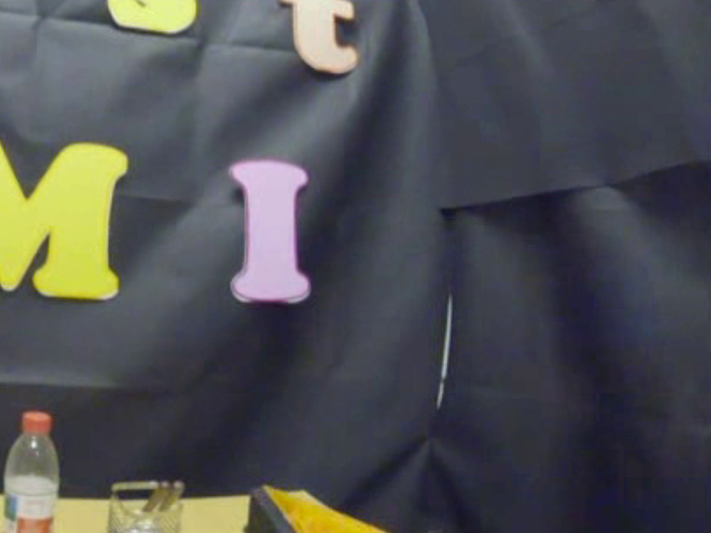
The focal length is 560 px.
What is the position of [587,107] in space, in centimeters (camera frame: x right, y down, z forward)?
(48.9, -33.2, 100.0)

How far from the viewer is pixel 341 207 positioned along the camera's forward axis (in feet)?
3.834

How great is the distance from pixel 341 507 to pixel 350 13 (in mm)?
1290

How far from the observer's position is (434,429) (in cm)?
119.5

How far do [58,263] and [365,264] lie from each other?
0.610 meters

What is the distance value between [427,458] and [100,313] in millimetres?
782

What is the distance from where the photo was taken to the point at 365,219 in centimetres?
119.2

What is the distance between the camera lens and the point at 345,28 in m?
1.248

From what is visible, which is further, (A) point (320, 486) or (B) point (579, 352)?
(A) point (320, 486)

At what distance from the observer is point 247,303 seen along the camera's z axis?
1.046 m

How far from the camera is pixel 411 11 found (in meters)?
1.360

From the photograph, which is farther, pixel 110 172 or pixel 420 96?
pixel 420 96

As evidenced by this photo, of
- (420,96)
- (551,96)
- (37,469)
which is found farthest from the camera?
(420,96)

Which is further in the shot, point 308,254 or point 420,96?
point 420,96

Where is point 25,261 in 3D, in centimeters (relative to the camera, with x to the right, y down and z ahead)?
(-55.2, -0.8, 83.5)

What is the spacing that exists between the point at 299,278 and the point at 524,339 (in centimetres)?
47.4

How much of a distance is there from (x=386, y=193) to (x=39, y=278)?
735mm

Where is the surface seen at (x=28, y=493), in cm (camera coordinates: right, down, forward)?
(-32.6, 29.3, 48.7)

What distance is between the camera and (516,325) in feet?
3.562

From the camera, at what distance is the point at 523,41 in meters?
1.131

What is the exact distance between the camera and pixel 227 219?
1039mm

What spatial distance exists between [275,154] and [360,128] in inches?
8.58

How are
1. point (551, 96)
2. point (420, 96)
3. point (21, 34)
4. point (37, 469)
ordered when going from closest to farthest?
point (37, 469) < point (21, 34) < point (551, 96) < point (420, 96)
